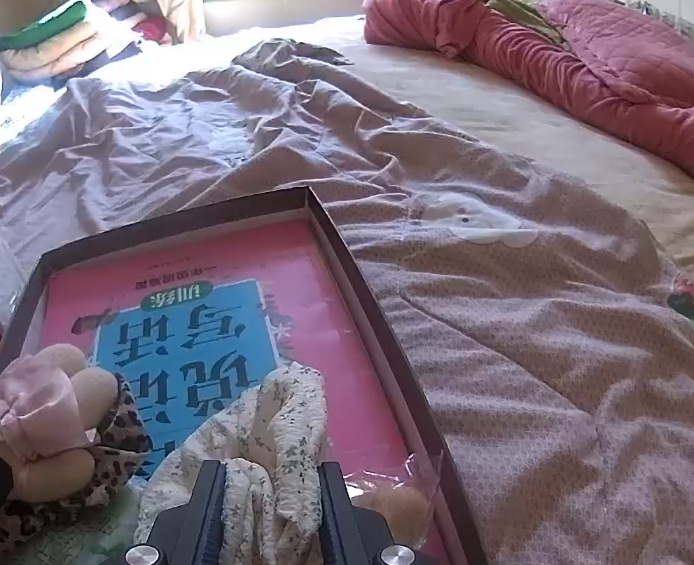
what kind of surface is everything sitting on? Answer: a bed with rumpled covers
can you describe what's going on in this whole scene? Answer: a gripper is holding a piece of white floral fabric over a shallow open box with a pink and blue book in it. a soft toy-like thing with a pink bow and some leopard print is at the left, and a clear plastic bag is near the gripper. behind it all there's wrinkled bedding, with a rolled-up pink quilt at the back.
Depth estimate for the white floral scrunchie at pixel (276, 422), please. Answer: 5.0 inches
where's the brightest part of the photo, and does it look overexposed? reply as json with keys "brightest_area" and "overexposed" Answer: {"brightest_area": "top left", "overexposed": true}
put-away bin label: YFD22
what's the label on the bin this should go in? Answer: YFD22
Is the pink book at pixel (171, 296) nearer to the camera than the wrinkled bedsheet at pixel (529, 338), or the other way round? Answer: the wrinkled bedsheet
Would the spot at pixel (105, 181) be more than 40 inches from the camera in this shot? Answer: nope
